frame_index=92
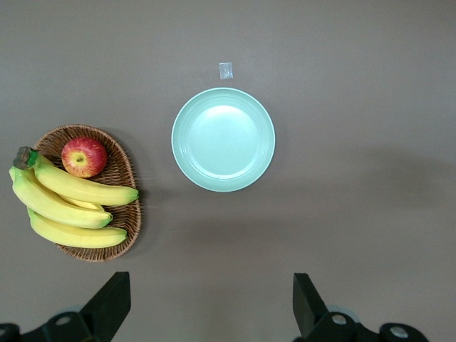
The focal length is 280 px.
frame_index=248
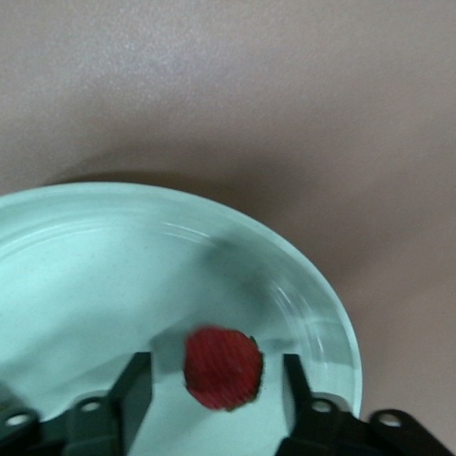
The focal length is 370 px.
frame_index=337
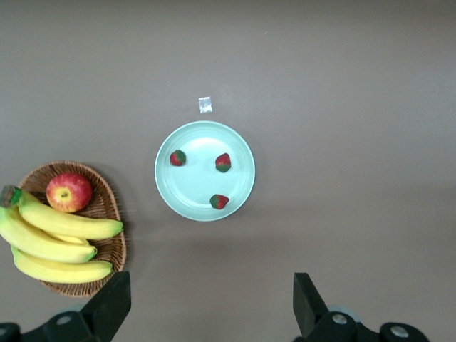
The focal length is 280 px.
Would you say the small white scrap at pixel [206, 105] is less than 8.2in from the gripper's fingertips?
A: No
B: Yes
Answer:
A
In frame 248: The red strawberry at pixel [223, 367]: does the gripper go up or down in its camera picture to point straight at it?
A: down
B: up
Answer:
B
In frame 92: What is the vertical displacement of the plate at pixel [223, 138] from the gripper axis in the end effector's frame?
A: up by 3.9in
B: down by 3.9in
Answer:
A
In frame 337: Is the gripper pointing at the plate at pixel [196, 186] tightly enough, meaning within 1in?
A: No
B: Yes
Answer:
A
